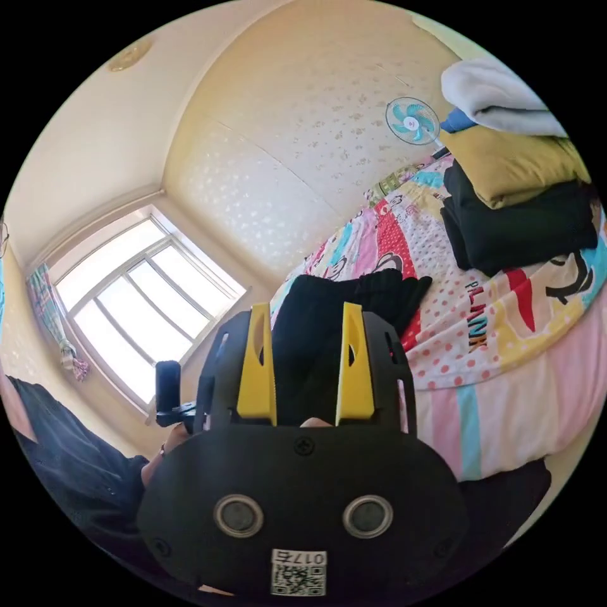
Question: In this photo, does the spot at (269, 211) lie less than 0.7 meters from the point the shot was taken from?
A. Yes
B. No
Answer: B

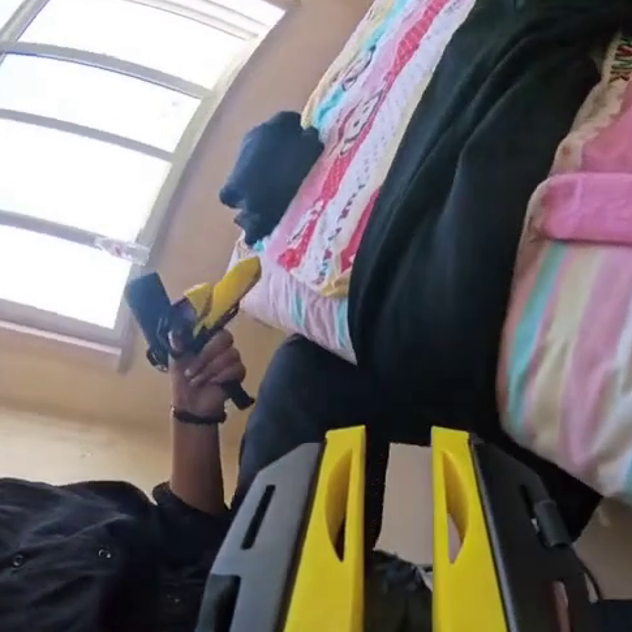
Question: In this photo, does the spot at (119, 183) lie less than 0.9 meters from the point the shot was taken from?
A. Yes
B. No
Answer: B

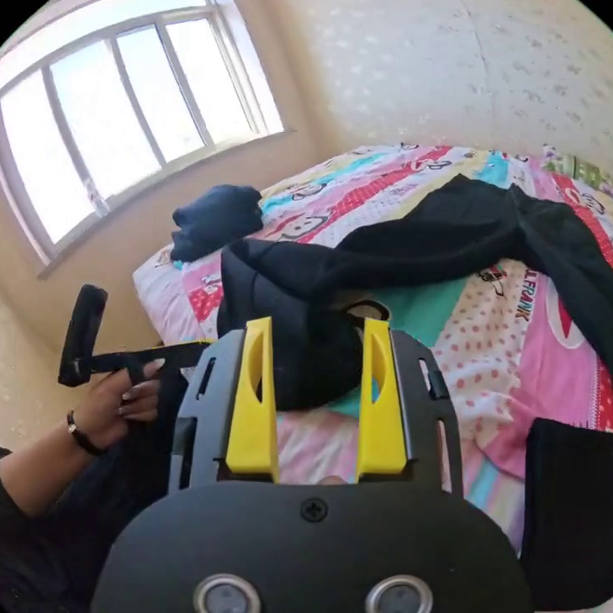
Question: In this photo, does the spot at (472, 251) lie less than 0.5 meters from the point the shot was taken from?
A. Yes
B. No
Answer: A

